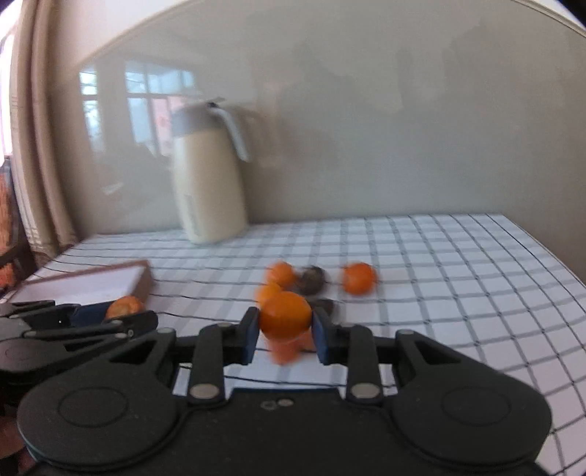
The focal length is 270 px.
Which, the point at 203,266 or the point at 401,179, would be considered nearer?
the point at 203,266

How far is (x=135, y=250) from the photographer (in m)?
0.549

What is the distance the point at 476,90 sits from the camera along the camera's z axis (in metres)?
0.383

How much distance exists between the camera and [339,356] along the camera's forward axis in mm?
92

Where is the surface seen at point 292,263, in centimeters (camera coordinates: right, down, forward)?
(1.0, 2.4, 41.5)

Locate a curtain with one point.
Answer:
(40, 147)

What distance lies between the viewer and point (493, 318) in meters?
0.229

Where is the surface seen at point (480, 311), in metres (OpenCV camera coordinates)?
(0.220, 0.072, 0.246)

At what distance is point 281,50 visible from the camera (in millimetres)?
441

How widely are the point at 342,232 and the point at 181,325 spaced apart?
323 millimetres

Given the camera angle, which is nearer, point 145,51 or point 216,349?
point 216,349

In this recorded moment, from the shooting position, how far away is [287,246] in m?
0.474

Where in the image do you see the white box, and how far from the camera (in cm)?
(84, 287), 38.4 cm

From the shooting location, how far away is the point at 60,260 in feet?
1.826

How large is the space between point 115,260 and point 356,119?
23.10 inches

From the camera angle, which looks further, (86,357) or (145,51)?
(145,51)

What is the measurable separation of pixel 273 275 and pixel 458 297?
0.755 feet

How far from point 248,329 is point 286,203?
1.613 feet

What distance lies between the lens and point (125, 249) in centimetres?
57.0
